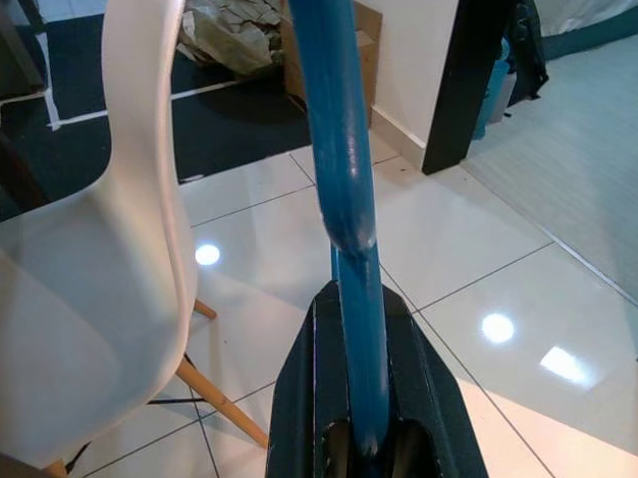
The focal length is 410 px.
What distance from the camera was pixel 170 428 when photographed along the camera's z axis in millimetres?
874

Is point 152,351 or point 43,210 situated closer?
point 152,351

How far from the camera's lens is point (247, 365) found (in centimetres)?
94.3

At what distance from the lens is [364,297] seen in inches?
2.57

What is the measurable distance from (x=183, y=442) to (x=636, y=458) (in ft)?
3.049

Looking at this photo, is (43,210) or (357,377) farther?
(43,210)

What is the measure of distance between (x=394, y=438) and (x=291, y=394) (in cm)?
1.8

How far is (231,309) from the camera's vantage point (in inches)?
40.72

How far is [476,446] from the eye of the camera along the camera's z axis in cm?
6.2

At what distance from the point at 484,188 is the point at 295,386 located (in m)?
1.410

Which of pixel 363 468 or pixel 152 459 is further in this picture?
pixel 152 459

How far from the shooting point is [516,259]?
1167mm

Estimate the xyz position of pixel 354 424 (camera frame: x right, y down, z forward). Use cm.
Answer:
(0.6, 3.0, 6.6)

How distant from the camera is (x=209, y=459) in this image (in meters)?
0.840

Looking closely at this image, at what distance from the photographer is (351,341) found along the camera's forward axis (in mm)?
66

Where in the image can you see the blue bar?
(347, 229)

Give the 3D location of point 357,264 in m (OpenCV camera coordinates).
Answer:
(0.006, 0.004, 0.064)
